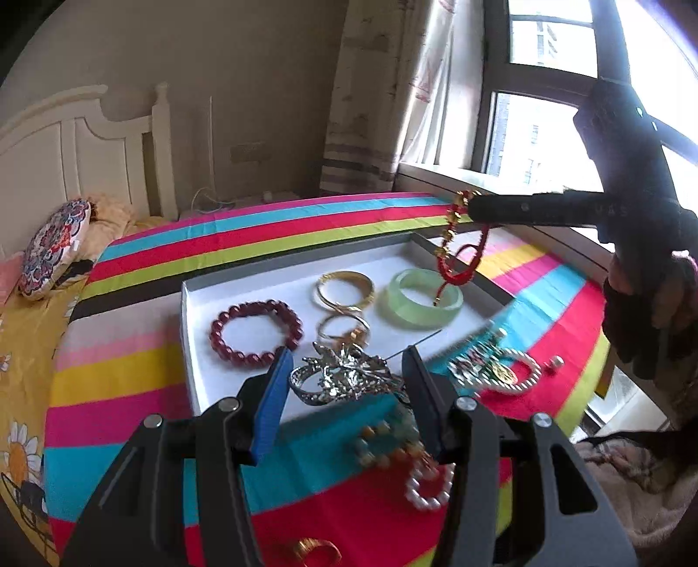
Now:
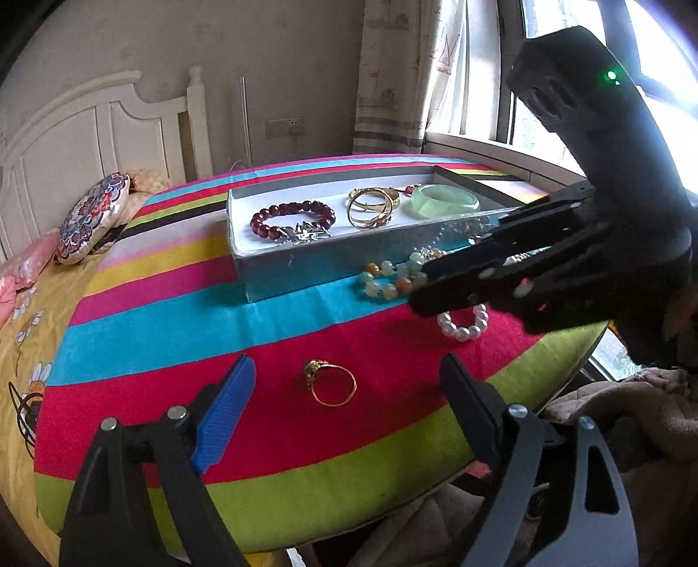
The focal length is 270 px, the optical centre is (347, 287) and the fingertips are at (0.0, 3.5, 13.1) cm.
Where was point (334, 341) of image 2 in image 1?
[314, 513]
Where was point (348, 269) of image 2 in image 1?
[321, 425]
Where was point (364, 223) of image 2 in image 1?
[335, 340]
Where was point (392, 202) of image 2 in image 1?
[366, 299]
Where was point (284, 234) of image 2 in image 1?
[247, 362]
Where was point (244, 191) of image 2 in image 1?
[200, 279]
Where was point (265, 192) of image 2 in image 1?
[223, 281]
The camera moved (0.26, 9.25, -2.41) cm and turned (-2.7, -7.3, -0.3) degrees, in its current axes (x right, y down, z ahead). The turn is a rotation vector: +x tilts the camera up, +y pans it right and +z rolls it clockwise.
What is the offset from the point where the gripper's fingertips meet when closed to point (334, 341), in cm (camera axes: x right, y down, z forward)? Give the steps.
Match in image 1: (314, 513)
Lens distortion: too large to triangulate
Depth ≈ 14.2 cm
Right of the camera = (x - centre x) × depth / focal length = (334 - 347) × 14.2 / 270 = -0.7 cm
Down from the camera = (y - centre y) × depth / focal length = (341 - 287) × 14.2 / 270 = 2.8 cm
Offset = (right, down, depth) - fingertips = (-0.7, 2.8, 14.2) - (0.0, 3.5, 13.1) = (-0.7, -0.7, 1.1) cm
Between the fingers? maybe
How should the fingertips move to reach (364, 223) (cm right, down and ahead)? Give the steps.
Match in image 1: (335, 340)
Lens distortion: small
Corrected for the turn = (335, 340) rotated by (2.7, 7.3, 0.3) degrees = (369, 327)
Shift in y = 327 - 223 = 104 px
Pixels from centre = 327 - 287 = 40 px
Depth = (focal length × move down - pixels from centre × move ahead) / shift = (270 × 9.25 - 40 × (-2.41)) / 104 = (2497.5 - (-96.4)) / 104 = 2593.9 / 104 = 24.9 cm
Right of the camera ≈ 1.5 cm
Down from the camera ≈ -6.1 cm
Offset = (right, down, depth) - fingertips = (1.5, -6.1, 24.9) - (0.0, 3.5, 13.1) = (1.5, -9.6, 11.8) cm
Between the fingers? no
